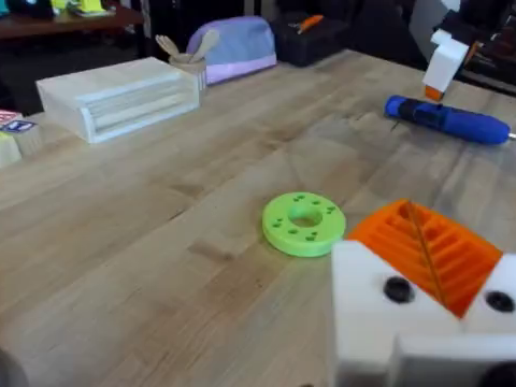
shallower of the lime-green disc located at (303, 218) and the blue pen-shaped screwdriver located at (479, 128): lime-green disc
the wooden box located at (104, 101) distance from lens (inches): 21
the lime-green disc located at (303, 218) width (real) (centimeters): 9
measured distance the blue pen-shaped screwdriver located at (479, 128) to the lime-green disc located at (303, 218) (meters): 0.38
